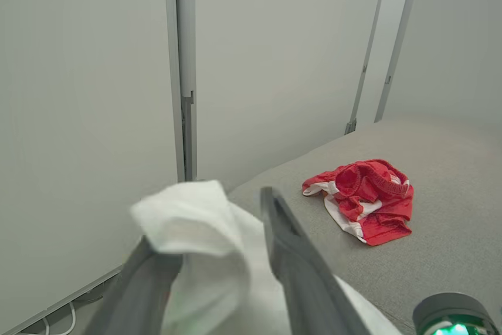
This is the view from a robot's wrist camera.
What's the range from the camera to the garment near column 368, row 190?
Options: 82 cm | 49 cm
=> 49 cm
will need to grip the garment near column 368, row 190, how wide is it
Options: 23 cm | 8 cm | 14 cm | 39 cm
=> 14 cm
